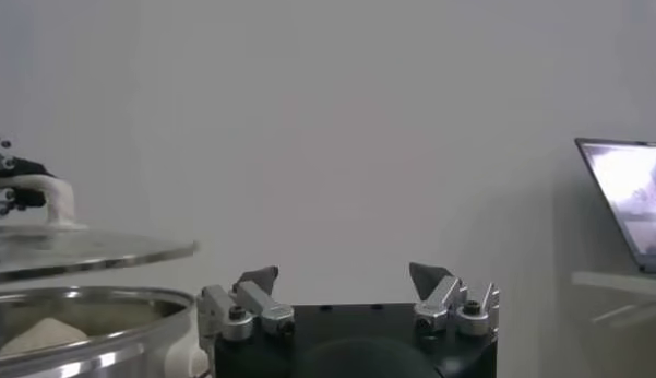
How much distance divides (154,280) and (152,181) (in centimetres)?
16.6

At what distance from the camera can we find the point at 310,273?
62.3 cm

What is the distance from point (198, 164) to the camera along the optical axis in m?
0.632

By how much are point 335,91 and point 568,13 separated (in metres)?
0.494

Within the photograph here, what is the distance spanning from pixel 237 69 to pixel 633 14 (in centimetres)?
79.9

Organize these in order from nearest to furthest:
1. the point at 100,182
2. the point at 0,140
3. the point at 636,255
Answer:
the point at 0,140 → the point at 636,255 → the point at 100,182

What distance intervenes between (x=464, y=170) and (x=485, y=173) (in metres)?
0.040

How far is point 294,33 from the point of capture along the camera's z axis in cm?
64.4

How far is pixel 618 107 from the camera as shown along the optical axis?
0.694 meters

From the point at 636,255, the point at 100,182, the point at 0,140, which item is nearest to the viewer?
the point at 0,140

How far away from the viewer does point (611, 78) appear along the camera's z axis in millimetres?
699

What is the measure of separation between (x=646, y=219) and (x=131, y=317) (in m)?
0.729

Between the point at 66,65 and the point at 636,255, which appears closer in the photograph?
the point at 636,255

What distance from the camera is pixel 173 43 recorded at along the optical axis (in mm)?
633

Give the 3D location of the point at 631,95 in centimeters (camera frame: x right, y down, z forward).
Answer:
(60.5, -18.6, 70.0)

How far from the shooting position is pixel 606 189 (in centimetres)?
56.0

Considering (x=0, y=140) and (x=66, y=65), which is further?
(x=66, y=65)

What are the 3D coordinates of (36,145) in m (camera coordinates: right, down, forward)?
(-0.484, -0.071, 0.603)

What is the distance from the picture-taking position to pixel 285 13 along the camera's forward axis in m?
0.644

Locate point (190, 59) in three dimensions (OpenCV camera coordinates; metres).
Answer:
(-0.241, -0.226, 0.637)

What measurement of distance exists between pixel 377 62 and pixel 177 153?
0.388m

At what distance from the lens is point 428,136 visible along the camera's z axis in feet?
2.118

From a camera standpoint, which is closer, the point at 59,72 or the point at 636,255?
the point at 636,255
